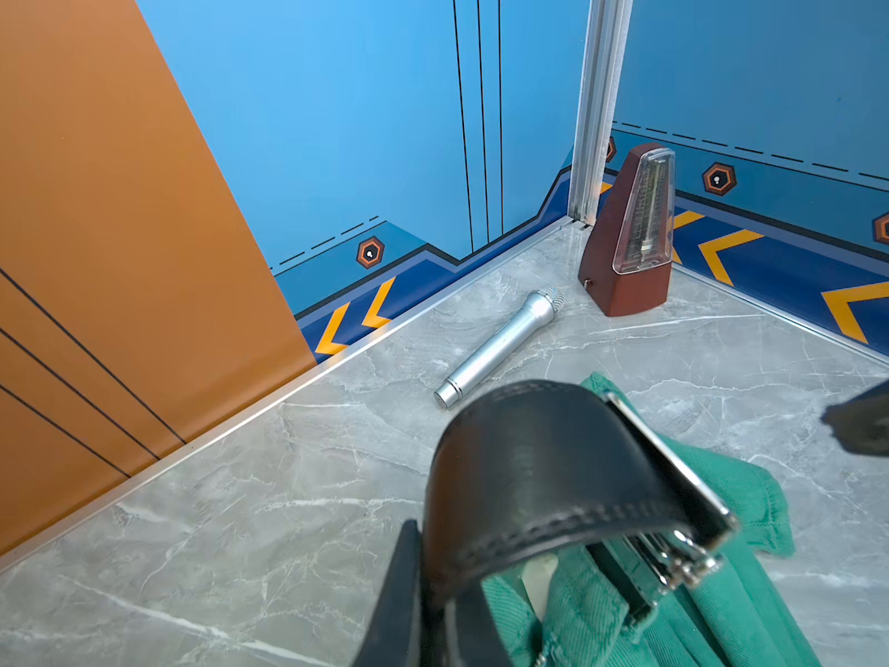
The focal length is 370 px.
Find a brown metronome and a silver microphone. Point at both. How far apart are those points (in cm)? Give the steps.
Brown metronome: at (632, 232), depth ≈ 48.8 cm
Silver microphone: at (501, 346), depth ≈ 49.9 cm
Gap in the image plane ≈ 21.9 cm
Depth gap = 49.9 - 48.8 = 1.1 cm
Distance = sqrt(gap in the image plane^2 + depth gap^2) = sqrt(21.9^2 + 1.1^2) = 21.9 cm
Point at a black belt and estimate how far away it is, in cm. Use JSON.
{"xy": [540, 462], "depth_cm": 7.6}
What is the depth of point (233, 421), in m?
0.513
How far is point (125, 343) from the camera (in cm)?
41.8
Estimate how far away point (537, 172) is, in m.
0.676
